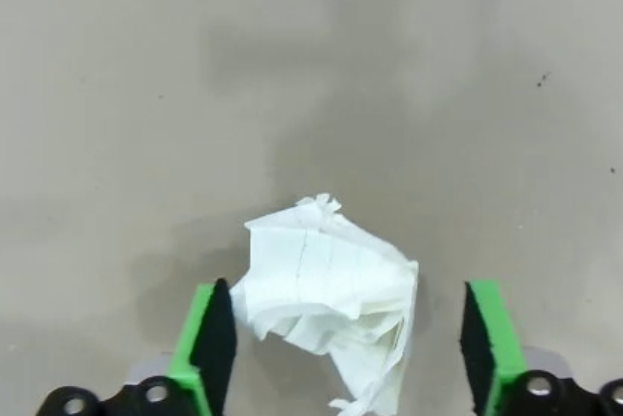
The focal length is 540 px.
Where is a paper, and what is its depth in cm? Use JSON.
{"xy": [325, 285], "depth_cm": 13.3}
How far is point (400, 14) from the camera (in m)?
0.148
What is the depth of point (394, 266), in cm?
13.6
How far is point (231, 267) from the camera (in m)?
0.163
